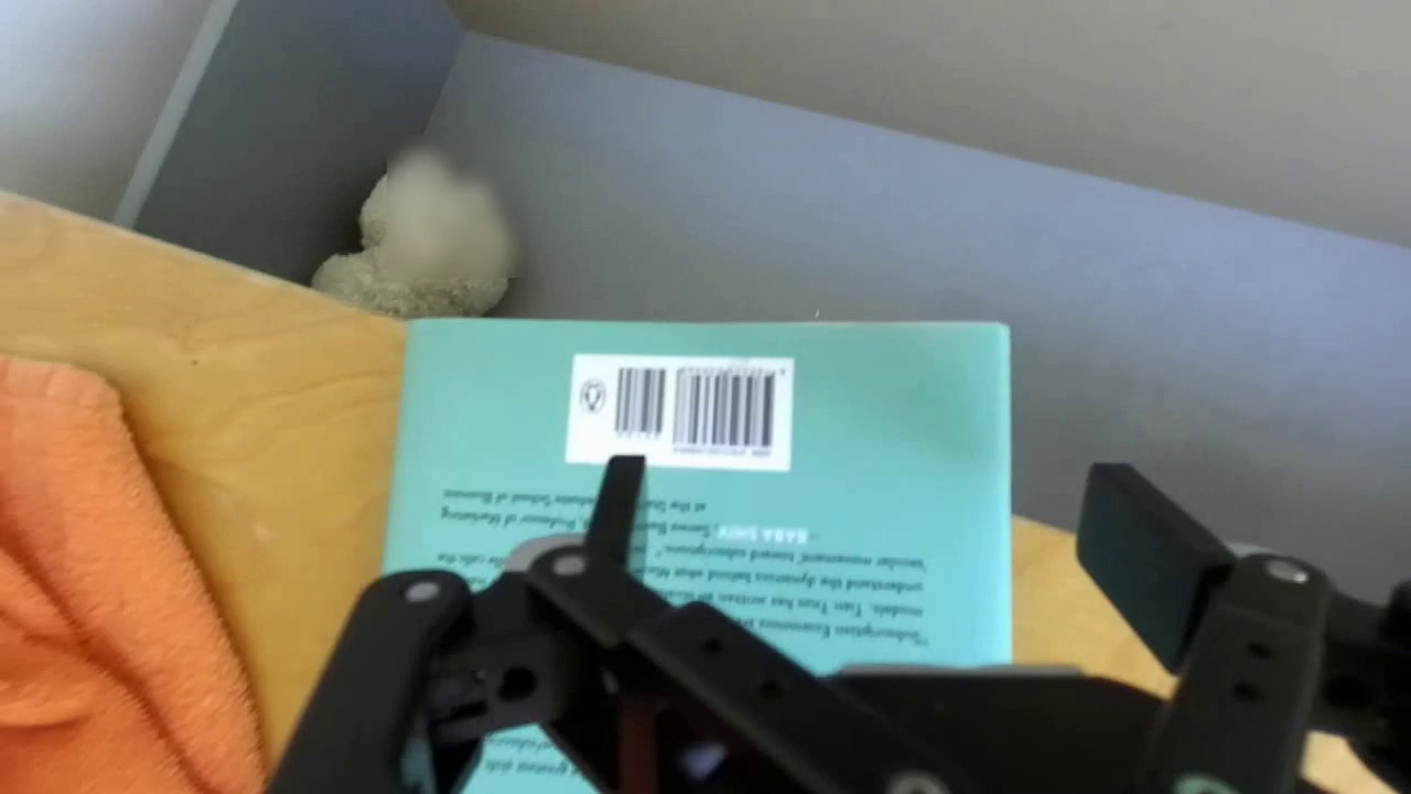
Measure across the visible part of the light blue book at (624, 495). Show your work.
Physical span: about 15.4 cm
Endpoints: (392, 494), (1009, 498)
Span in the image = sqrt((1009 - 392)^2 + (498 - 494)^2) = 617 px
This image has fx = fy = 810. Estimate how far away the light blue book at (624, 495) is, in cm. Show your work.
Depth = focal length * physical span / span in the image = 810 * 15.4 / 617 = 20.2 cm
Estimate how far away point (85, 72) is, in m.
0.420
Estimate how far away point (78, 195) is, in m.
0.437
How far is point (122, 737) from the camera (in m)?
0.221
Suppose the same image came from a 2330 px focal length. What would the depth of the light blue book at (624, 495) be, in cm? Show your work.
Depth = focal length * physical span / span in the image = 2330 * 15.4 / 617 = 58.2 cm
